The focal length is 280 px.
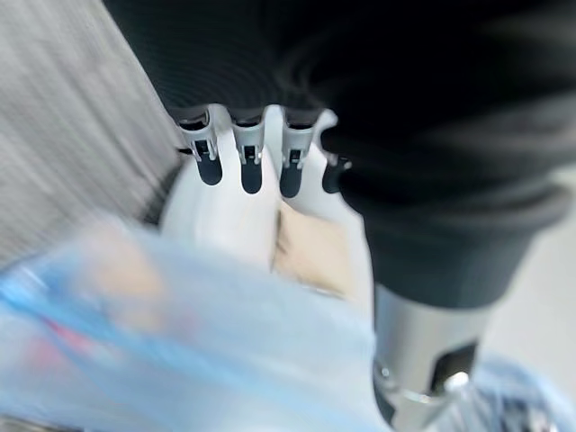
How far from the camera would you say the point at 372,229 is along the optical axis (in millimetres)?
62

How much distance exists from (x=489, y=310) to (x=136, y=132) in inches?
38.89

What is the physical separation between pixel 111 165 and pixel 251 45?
2.786ft

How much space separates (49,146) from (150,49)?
75.9 cm

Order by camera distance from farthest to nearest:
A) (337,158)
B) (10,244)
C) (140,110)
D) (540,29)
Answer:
(140,110) → (10,244) → (337,158) → (540,29)

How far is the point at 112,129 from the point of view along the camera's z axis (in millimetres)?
767

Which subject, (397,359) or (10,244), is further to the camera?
(10,244)

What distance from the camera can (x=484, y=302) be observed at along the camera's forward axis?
0.062m

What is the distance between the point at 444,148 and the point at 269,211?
768mm

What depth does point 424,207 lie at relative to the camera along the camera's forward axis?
5.3 cm

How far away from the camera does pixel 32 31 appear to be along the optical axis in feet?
1.980

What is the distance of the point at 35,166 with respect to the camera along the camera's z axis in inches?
23.18

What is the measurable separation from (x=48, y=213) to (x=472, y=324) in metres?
0.781

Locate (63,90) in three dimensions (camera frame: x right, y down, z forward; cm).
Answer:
(-54.1, -33.3, 65.7)

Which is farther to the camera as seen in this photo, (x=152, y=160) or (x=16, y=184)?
(x=152, y=160)

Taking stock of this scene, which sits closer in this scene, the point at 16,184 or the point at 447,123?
the point at 447,123

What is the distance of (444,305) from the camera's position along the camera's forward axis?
0.061 m

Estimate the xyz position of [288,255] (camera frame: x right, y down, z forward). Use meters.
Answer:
(-0.020, 0.073, 0.901)

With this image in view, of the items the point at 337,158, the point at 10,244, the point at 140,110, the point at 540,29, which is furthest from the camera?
the point at 140,110

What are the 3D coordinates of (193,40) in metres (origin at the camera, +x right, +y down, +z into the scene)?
(-0.023, -0.044, 0.065)

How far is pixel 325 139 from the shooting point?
0.063 metres

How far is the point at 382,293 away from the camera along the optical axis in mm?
70
